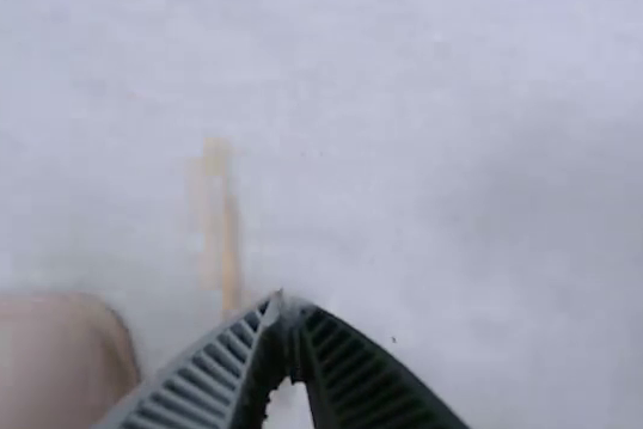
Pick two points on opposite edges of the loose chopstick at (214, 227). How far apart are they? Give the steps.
Actual size: about 1.3 cm
Edge pixels: (199, 229), (239, 225)
Size in pixels = sqrt((239 - 199)^2 + (229 - 225)^2) = 40 px
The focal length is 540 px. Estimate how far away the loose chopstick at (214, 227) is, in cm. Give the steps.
Depth = focal length * actual size / size in pixels = 540 * 1.3 / 40 = 17.6 cm
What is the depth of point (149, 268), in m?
0.182
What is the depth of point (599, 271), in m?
0.171
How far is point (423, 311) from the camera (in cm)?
18.0
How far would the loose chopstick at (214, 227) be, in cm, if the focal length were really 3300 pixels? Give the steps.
Depth = focal length * actual size / size in pixels = 3300 * 1.3 / 40 = 107.2 cm
